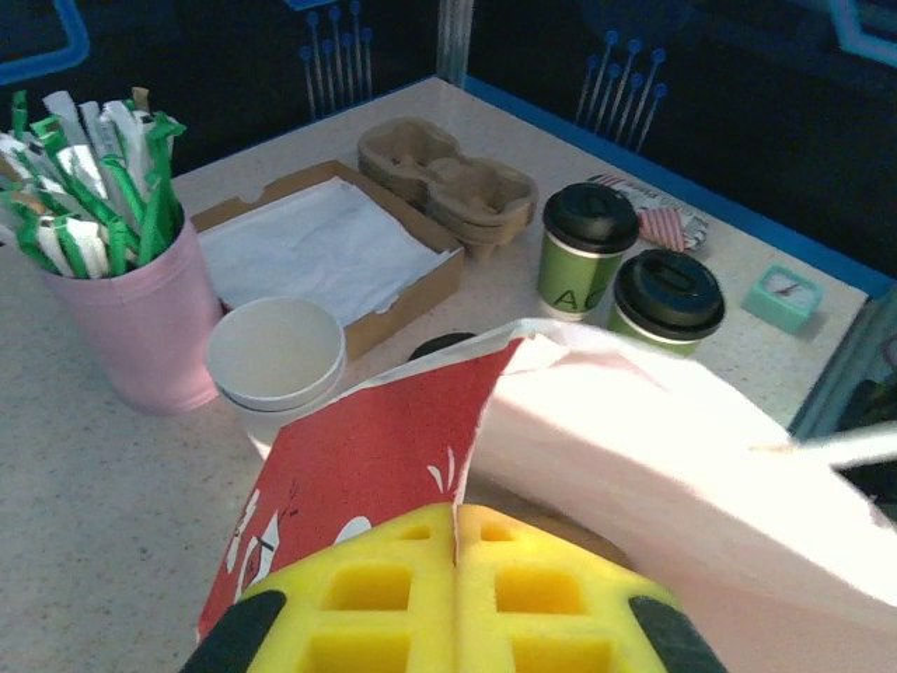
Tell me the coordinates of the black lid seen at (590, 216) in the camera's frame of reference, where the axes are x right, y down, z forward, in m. [0.124, -0.103, 0.473]
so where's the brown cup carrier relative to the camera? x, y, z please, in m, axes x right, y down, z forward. [0.061, -0.149, 0.611]
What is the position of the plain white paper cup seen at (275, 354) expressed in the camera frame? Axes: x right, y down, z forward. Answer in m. [-0.121, 0.013, 0.380]
